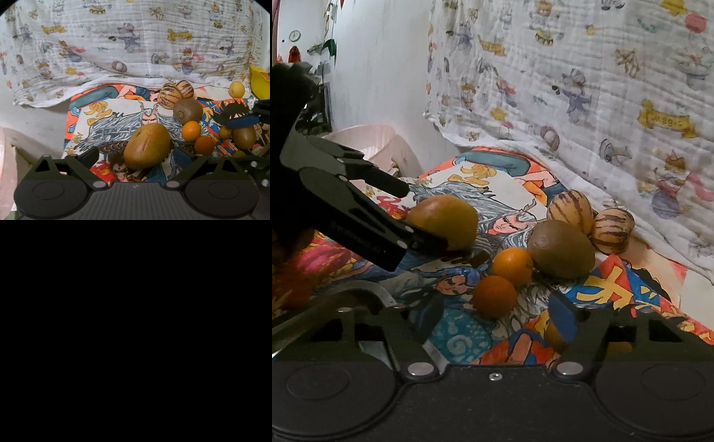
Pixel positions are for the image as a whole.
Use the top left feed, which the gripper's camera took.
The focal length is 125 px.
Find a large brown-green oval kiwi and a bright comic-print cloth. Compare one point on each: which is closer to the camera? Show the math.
Large brown-green oval kiwi: pixel (147, 145), depth ≈ 14.4 cm
Bright comic-print cloth: pixel (118, 108), depth ≈ 25.5 cm
Comparison: 14.4 < 25.5
Closer to the camera: large brown-green oval kiwi
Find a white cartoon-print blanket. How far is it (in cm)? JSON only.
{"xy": [118, 42], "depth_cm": 24.9}
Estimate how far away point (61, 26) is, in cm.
19.8
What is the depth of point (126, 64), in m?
0.285
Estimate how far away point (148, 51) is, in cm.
26.6
